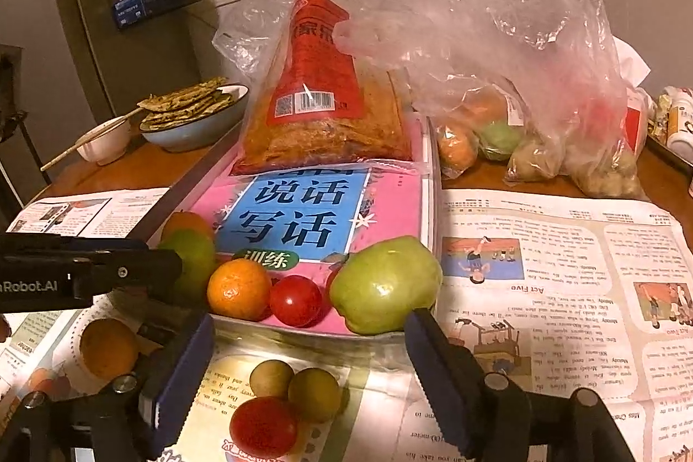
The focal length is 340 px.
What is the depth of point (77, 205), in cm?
40.8
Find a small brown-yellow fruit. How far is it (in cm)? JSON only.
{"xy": [109, 351], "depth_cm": 16.9}
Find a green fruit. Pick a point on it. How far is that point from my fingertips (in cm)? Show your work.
Where the fingertips would meet: pixel (315, 318), depth ≈ 12.9 cm
Green fruit: pixel (391, 279), depth ≈ 13.2 cm
Ahead = object depth − fingertip depth = 13.2 − 12.9 = 0.3 cm
Right of the fingertips ≈ 3.0 cm
Down from the fingertips ≈ -1.5 cm
Distance = √(ahead² + right² + down²) = √(0.3² + 3.0² + (-1.5)²) = 3.4 cm
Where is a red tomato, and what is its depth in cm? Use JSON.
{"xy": [262, 423], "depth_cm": 13.0}
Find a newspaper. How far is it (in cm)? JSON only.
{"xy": [563, 293], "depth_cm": 17.2}
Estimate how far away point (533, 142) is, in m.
0.259
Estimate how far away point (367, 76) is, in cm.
32.5
